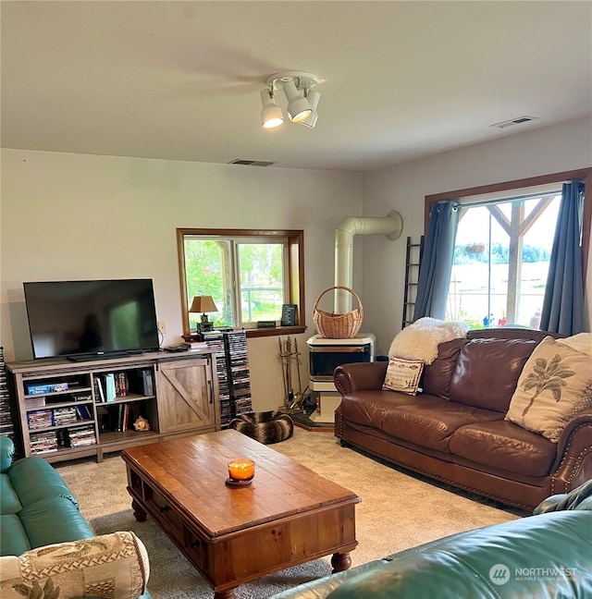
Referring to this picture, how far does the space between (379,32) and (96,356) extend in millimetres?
3234

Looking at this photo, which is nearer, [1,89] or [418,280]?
[1,89]

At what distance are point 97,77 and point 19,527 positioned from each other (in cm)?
213

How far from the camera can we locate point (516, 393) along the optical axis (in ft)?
10.6

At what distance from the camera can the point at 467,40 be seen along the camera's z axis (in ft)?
7.55

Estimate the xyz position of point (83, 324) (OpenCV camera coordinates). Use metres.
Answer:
(-1.72, 0.21, 4.17)

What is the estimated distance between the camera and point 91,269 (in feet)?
14.6

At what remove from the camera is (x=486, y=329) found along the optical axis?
402 cm

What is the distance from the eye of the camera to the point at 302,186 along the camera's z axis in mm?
5477

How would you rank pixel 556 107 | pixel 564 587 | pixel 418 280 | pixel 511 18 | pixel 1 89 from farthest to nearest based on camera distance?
pixel 418 280, pixel 556 107, pixel 1 89, pixel 511 18, pixel 564 587

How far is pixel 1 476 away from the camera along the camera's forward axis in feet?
8.95

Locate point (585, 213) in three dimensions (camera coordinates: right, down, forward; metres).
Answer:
(2.08, -0.62, 3.71)

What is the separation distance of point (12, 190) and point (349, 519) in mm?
3591

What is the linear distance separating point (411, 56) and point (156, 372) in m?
3.08

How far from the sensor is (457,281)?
485cm

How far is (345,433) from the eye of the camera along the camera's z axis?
4191mm

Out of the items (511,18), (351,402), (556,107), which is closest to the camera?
(511,18)

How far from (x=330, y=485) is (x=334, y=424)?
82.4 inches

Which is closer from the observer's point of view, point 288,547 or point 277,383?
point 288,547

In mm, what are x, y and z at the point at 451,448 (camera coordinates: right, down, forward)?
(975, 934, 3229)

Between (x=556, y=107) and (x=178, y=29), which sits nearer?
(x=178, y=29)

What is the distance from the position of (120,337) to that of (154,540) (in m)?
1.93

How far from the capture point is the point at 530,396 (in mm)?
3129
